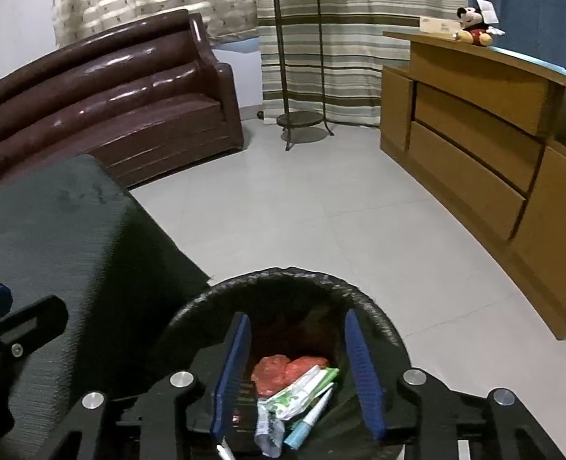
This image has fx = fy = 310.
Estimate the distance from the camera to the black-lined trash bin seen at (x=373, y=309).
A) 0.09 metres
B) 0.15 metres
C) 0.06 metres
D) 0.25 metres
D

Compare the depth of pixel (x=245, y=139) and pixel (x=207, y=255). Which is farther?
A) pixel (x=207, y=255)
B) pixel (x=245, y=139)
B

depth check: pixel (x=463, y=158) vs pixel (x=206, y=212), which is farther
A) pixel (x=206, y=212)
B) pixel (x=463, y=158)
A

